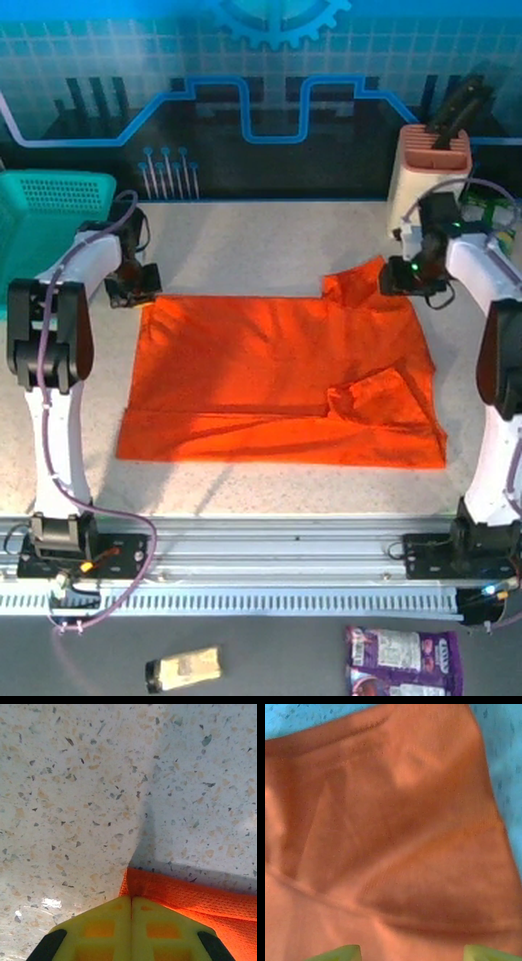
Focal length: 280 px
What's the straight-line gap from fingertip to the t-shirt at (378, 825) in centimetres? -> 8.6
